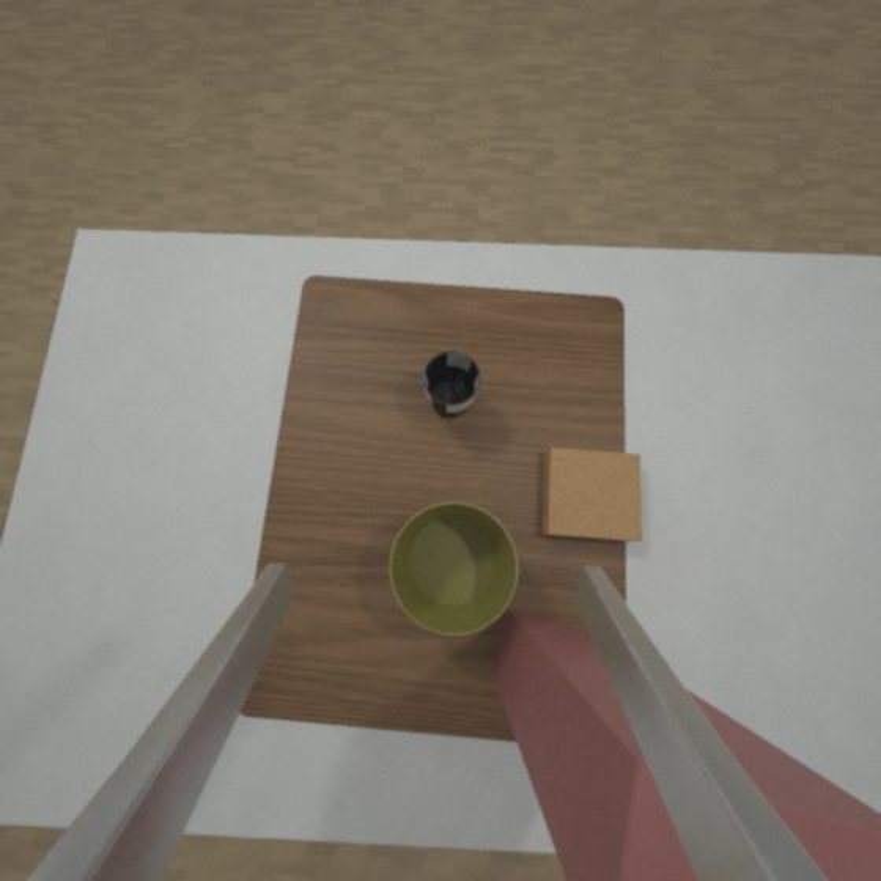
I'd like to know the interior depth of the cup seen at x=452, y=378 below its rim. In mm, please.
54 millimetres
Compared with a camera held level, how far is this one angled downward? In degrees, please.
78 degrees
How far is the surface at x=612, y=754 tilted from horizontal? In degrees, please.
90 degrees
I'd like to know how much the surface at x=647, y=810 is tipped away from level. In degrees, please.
0 degrees
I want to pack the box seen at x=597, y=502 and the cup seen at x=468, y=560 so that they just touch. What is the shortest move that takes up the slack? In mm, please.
42 millimetres
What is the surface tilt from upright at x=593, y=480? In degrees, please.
90 degrees
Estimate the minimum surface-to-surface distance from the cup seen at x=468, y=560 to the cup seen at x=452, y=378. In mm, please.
79 millimetres
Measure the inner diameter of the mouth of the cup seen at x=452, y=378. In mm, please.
45 millimetres
